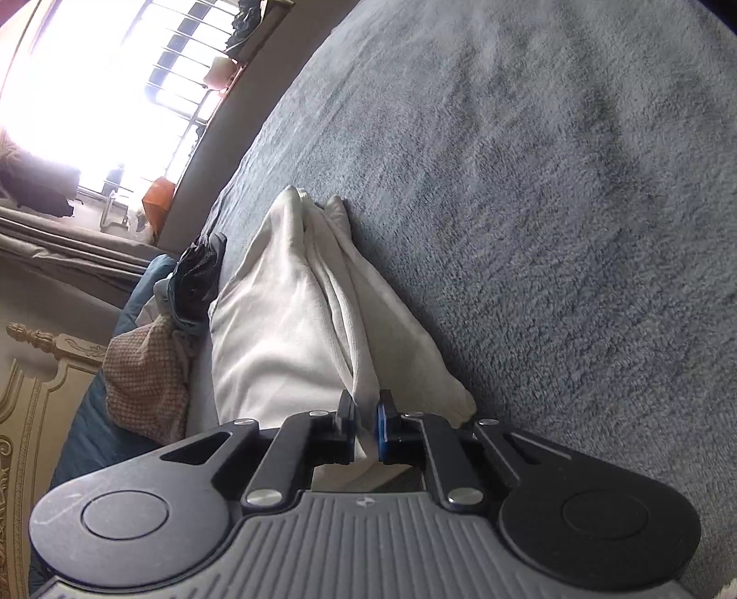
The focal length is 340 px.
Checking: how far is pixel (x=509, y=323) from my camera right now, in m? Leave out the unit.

0.160

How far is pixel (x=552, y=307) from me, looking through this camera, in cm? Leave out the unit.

14.3

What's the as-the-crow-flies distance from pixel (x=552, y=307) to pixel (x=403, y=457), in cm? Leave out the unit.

10.3

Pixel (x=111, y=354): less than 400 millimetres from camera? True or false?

False.

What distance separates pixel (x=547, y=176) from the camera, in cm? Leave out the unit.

15.7

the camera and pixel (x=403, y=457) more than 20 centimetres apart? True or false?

False.

